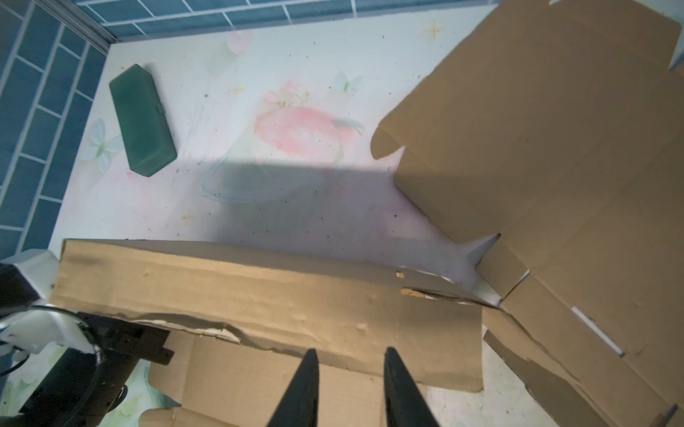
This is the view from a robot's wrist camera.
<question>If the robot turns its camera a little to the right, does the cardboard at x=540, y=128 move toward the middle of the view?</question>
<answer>yes</answer>
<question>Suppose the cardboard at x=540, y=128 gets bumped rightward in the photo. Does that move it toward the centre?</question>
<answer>no</answer>
